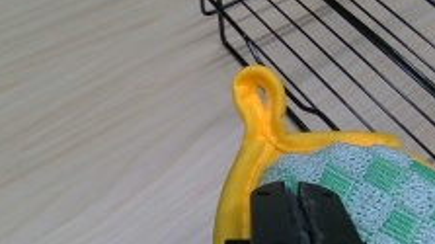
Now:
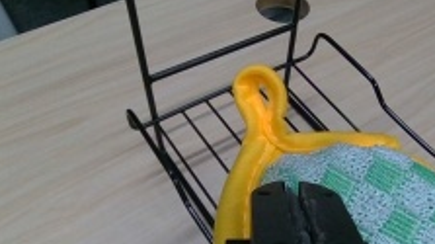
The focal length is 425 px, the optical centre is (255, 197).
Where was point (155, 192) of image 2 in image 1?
[221, 71]
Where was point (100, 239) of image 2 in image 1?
[184, 105]
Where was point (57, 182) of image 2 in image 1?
[143, 66]
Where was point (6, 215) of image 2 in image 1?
[106, 91]
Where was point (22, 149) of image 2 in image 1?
[110, 42]
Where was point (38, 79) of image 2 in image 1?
out of view
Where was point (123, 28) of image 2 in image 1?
out of view
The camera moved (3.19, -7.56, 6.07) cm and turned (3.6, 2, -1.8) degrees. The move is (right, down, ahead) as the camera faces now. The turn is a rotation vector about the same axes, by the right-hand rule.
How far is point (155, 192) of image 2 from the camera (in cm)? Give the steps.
In image 1: (221, 71)
Lens distortion: small
With the camera's turn undone = (221, 71) rotated by (-3.6, -2, 1.8) degrees = (210, 98)
Shift in y = 98 - 192 = -94 px
Pixels from centre = 98 - 197 = -99 px
Depth = (focal length × move down - pixels from centre × move ahead) / shift = (425 × (-7.56) - (-99) × 6.07) / (-94) = (-3213 - (-600.93)) / (-94) = -2612.07 / (-94) = 27.8 cm
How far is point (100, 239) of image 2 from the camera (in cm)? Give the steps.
In image 1: (184, 105)
Lens distortion: small
With the camera's turn undone = (184, 105) rotated by (-3.6, -2, 1.8) degrees = (172, 130)
Shift in y = 130 - 239 = -109 px
Pixels from centre = 130 - 197 = -67 px
Depth = (focal length × move down - pixels from centre × move ahead) / shift = (425 × (-7.56) - (-67) × 6.07) / (-109) = (-3213 - (-406.69)) / (-109) = -2806.31 / (-109) = 25.7 cm
